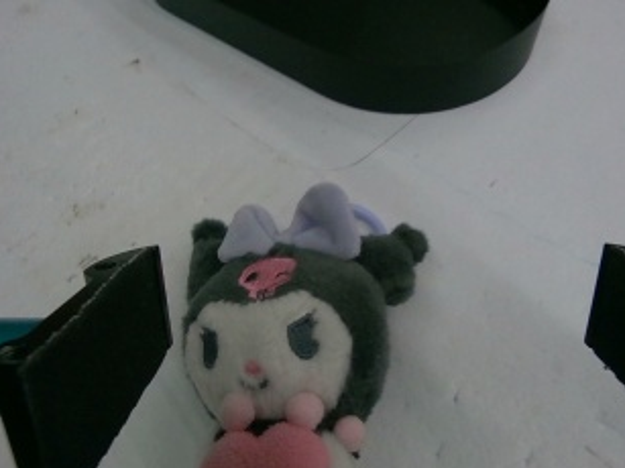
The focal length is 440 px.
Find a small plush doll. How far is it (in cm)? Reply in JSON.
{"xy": [292, 287], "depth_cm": 12.3}
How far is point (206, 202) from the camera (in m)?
0.210
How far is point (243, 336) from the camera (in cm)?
11.9
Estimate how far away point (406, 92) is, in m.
0.221
